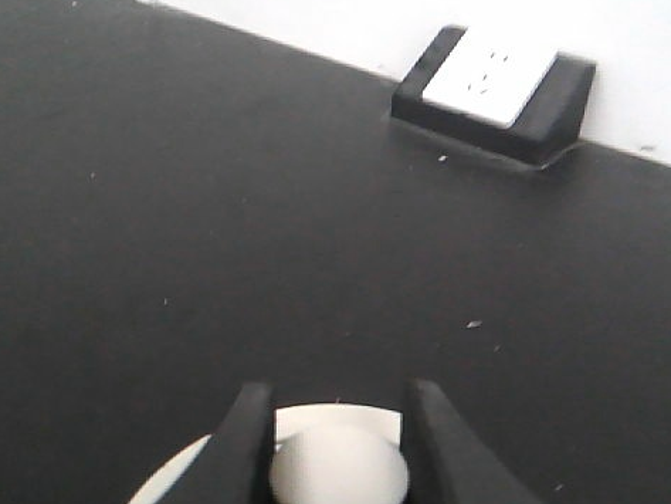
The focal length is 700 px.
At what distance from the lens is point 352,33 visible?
2.412 ft

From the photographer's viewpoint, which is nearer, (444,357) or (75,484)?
(75,484)

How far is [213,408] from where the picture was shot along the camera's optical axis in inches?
12.80

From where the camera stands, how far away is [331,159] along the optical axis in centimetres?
55.6

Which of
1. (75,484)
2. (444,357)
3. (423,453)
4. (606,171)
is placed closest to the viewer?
(423,453)

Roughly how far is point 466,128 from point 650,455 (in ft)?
1.091

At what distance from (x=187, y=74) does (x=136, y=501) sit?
0.509 meters

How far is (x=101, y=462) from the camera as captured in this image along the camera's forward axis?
295mm

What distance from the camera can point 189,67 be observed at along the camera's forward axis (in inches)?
27.91

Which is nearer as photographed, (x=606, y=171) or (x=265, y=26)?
(x=606, y=171)

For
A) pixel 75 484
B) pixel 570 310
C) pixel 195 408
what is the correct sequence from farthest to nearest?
pixel 570 310 > pixel 195 408 > pixel 75 484

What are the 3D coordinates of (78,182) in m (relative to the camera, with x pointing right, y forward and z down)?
(-0.181, 0.497, -0.049)

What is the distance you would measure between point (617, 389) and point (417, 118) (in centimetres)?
32.6

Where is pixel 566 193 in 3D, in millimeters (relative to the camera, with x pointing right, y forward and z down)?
(173, 531, -44)

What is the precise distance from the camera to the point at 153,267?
1.364 feet

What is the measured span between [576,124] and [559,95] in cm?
4.1

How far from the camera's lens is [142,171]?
1.698 ft

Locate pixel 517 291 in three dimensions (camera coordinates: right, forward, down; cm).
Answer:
(10.8, 42.0, 2.4)

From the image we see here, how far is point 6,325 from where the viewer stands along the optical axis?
36.3 cm

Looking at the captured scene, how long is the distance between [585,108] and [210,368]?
420mm

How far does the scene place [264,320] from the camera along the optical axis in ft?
1.254

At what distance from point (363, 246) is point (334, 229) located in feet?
0.087

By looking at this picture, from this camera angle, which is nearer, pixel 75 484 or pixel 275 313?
pixel 75 484
